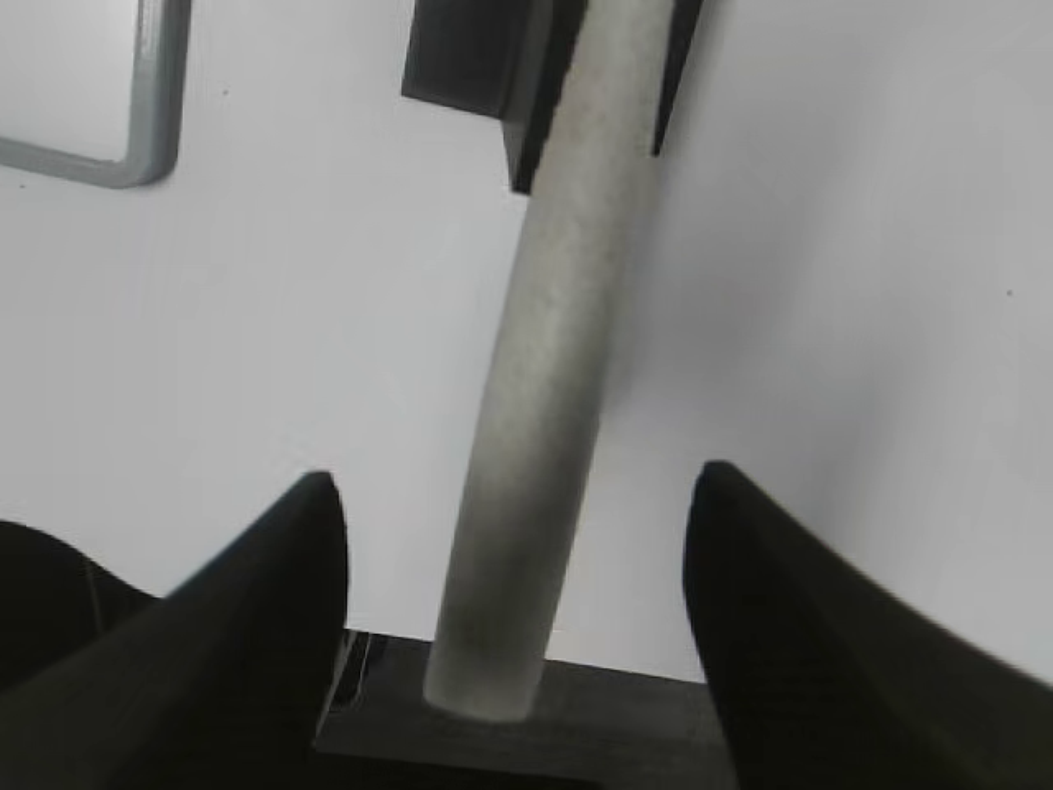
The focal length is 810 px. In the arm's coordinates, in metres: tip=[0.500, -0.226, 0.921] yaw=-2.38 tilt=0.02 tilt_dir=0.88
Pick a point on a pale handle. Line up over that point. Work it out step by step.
Pale handle: pixel (552, 364)
Going straight down, the gripper lands at: (522, 534)
Error right in the picture: about 0.004 m
Error up in the picture: about 0.028 m
Picture right, in the arm's axes = (cos(yaw), sin(yaw)) = (cos(-2.38), sin(-2.38)) = (-0.724, -0.690)
Picture up, in the arm's axes = (-sin(yaw), cos(yaw)) = (0.690, -0.724)
Move = error right * picture right + error up * picture up = 0.004 * (-0.724, -0.690) + 0.028 * (0.690, -0.724) = (0.016, -0.023) m
Goal = tip + move = (0.500, -0.226) + (0.016, -0.023) = (0.516, -0.249) m
Distance to move = sqrt(0.016^2 + (-0.023)^2) = 0.028 m
Lined up before the move (within 0.02 m)? 0.028 >= 0.02, so no
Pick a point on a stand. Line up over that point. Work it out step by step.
Stand: pixel (479, 50)
Going straight down, the gripper lands at: (522, 534)
Error right in the picture: about -0.012 m
Error up in the picture: about 0.060 m
Picture right, in the arm's axes = (cos(yaw), sin(yaw)) = (cos(-2.38), sin(-2.38)) = (-0.724, -0.690)
Picture up, in the arm's axes = (-sin(yaw), cos(yaw)) = (0.690, -0.724)
Move = error right * picture right + error up * picture up = -0.012 * (-0.724, -0.690) + 0.060 * (0.690, -0.724) = (0.050, -0.035) m
Goal = tip + move = (0.500, -0.226) + (0.050, -0.035) = (0.550, -0.261) m
Distance to move = sqrt(0.050^2 + (-0.035)^2) = 0.061 m
Lined up before the move (within 0.02 m)? 0.061 >= 0.02, so no
